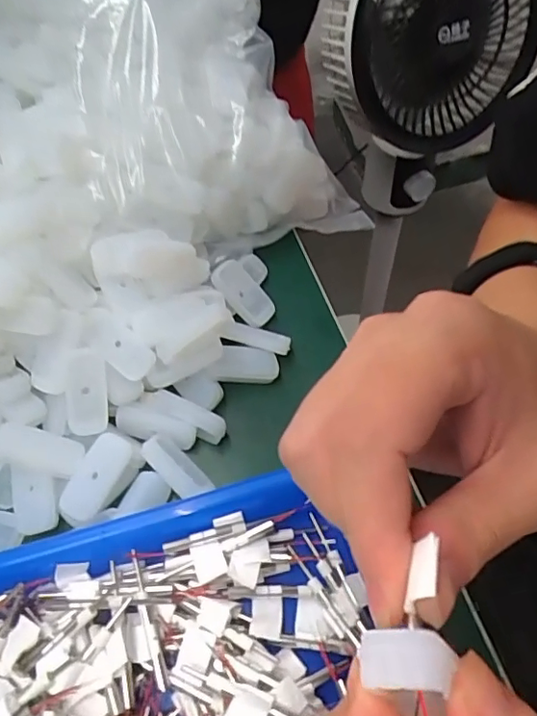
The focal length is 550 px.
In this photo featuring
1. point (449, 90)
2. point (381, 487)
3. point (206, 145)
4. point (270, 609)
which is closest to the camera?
point (381, 487)

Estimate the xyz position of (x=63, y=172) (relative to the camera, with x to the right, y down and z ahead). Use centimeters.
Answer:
(-10.8, -9.7, 28.9)

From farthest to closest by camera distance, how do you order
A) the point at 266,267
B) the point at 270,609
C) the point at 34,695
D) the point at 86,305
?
1. the point at 266,267
2. the point at 86,305
3. the point at 270,609
4. the point at 34,695

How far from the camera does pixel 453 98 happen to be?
1.870 ft

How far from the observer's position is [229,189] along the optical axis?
1.063 ft

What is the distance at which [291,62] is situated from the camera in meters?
0.889

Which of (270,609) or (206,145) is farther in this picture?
(206,145)

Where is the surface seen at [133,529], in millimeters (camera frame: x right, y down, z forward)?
(-62, 79, 253)

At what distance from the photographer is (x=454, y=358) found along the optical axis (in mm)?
142

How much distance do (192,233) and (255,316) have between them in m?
0.061

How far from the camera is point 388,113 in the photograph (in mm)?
546

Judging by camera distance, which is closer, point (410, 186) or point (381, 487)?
point (381, 487)

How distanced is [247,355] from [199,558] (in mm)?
110

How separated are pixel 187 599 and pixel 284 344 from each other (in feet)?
0.470

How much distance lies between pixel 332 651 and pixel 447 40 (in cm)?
53.8

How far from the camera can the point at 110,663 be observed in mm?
225

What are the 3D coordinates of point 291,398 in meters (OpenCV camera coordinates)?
(0.013, 0.023, 0.317)

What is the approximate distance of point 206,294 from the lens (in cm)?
30.6

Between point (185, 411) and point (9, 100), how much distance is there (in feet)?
0.735

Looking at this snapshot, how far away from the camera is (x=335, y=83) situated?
1.855ft

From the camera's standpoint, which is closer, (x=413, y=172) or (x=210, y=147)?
(x=210, y=147)

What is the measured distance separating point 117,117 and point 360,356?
8.89 inches

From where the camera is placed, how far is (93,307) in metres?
0.281
